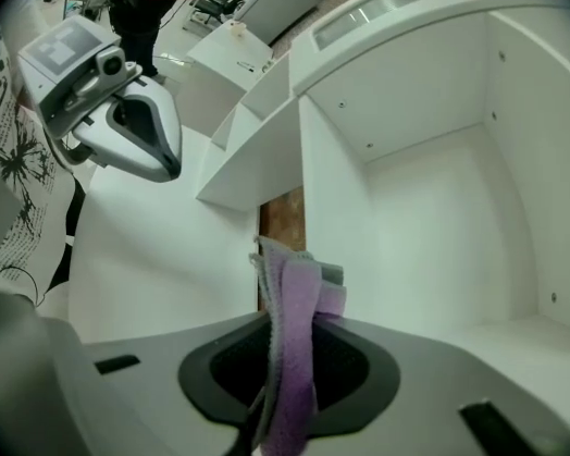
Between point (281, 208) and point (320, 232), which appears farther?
point (281, 208)

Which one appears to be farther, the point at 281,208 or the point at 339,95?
the point at 281,208

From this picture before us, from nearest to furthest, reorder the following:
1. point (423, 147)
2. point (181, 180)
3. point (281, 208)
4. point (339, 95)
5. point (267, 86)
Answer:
point (339, 95) → point (423, 147) → point (267, 86) → point (181, 180) → point (281, 208)

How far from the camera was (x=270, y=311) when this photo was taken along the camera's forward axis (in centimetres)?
9.2

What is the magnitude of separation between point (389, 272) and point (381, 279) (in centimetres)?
2.3

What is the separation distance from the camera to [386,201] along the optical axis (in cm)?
32.6

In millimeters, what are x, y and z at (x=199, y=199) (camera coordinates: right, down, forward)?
(-319, -106, 572)

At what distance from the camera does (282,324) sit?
0.084 meters

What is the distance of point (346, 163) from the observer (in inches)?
10.32

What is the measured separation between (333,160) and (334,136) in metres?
0.065

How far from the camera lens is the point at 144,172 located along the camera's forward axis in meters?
0.109

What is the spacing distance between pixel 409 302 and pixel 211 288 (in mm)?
582

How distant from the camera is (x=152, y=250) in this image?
0.434 meters

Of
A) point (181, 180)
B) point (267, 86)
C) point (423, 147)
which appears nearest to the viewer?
point (423, 147)

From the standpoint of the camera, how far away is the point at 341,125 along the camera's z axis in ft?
0.888

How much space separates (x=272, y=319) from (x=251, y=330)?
0.056 ft

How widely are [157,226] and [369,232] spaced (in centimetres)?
59.5

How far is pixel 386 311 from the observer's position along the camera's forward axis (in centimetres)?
27.8

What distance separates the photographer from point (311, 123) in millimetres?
200

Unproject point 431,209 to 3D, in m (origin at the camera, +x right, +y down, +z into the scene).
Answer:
(0.287, -0.038, 0.255)

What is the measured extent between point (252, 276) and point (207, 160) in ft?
1.690

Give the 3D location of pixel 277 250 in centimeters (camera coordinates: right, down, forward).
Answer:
(-0.5, 1.5, 10.7)

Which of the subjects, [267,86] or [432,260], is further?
[267,86]
